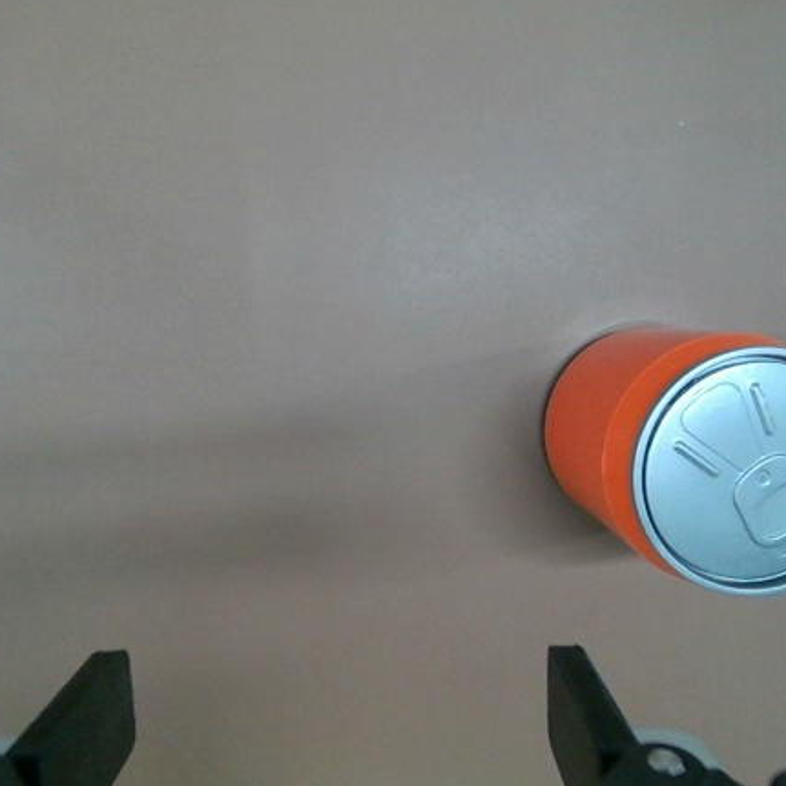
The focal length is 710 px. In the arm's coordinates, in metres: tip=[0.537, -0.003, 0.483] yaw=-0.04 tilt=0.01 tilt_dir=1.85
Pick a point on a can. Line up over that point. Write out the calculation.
Can: pixel (724, 451)
Going straight down, the gripper lands at: (372, 410)
Gap right in the image ~ 0.231 m
Gap up in the image ~ -0.007 m
Image right, in the arm's axes = (cos(yaw), sin(yaw)) = (cos(-0.04), sin(-0.04)) = (0.999, -0.040)
Image up, in the arm's axes = (-sin(yaw), cos(yaw)) = (0.040, 0.999)
Move = gap right * image right + gap up * image up = 0.231 * (0.999, -0.040) + (-0.007) * (0.040, 0.999) = (0.230, -0.016) m
New position = tip + move = (0.537, -0.003) + (0.230, -0.016) = (0.767, -0.019) m
Length of the move = sqrt(0.230**2 + (-0.016)**2) = 0.231 m
Lined up already (within 0.02 m)? 0.231 >= 0.02, so no
